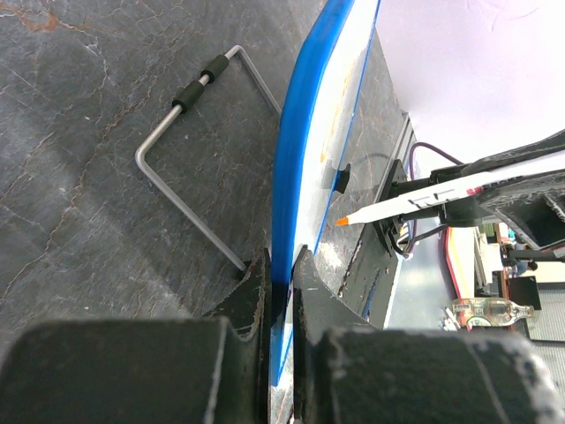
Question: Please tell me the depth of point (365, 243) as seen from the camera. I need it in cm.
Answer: Seen from the camera, point (365, 243) lies at a depth of 45.2 cm.

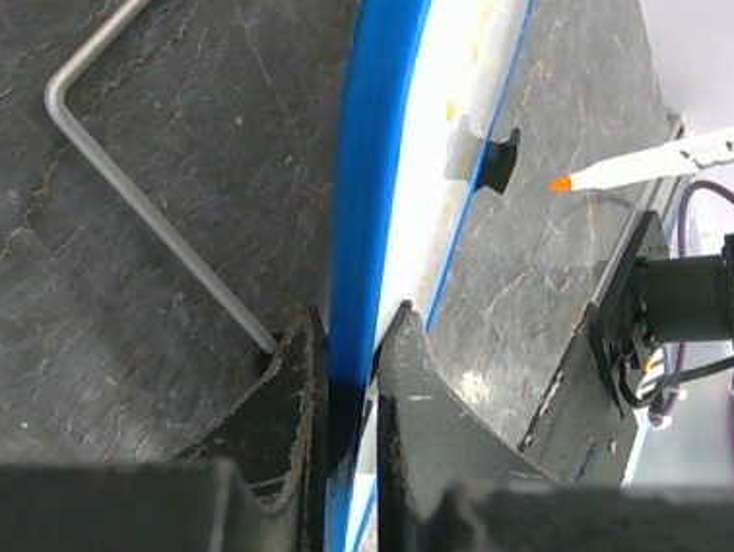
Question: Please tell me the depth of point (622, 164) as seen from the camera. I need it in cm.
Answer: Seen from the camera, point (622, 164) lies at a depth of 22.2 cm.

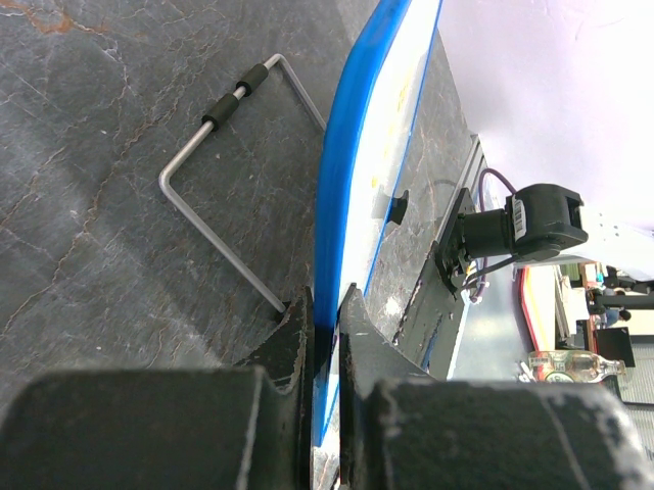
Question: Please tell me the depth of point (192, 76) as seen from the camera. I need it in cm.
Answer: Seen from the camera, point (192, 76) lies at a depth of 22.0 cm.

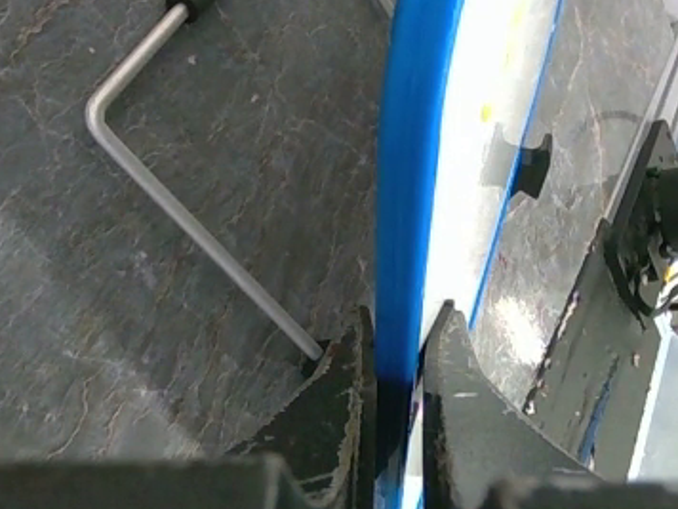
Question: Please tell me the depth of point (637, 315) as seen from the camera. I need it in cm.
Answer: Seen from the camera, point (637, 315) lies at a depth of 49.0 cm.

